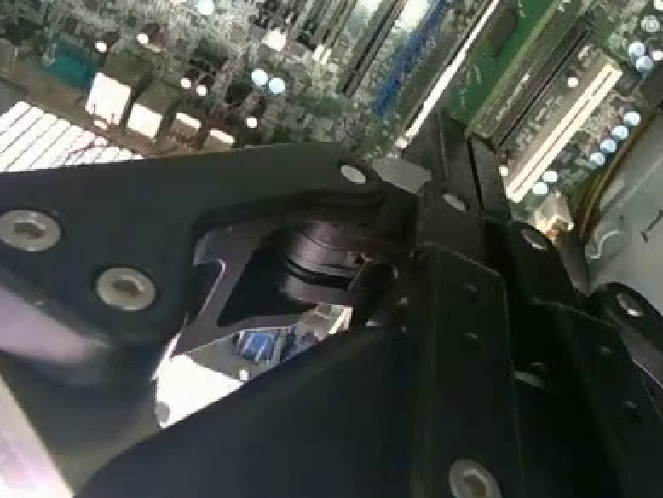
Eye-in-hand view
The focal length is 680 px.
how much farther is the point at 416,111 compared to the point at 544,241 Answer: about 0.13 m
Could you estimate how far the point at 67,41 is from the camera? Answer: about 0.34 m
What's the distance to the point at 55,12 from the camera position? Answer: about 0.33 m
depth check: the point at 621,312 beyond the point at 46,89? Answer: nope
